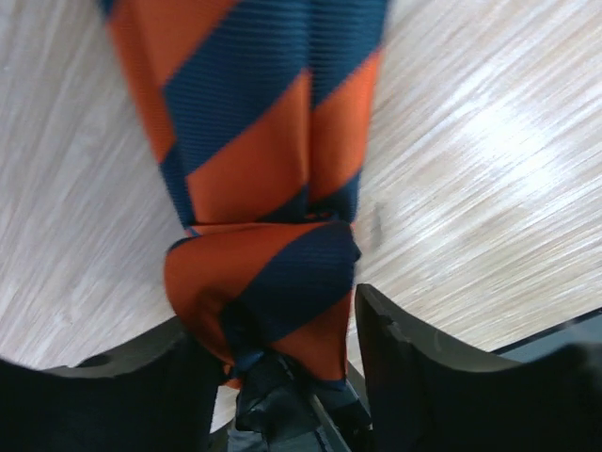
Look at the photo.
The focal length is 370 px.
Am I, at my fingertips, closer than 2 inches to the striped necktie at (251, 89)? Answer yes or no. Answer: no
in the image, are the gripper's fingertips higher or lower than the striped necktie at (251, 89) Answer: lower
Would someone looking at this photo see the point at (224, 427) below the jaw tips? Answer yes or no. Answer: yes
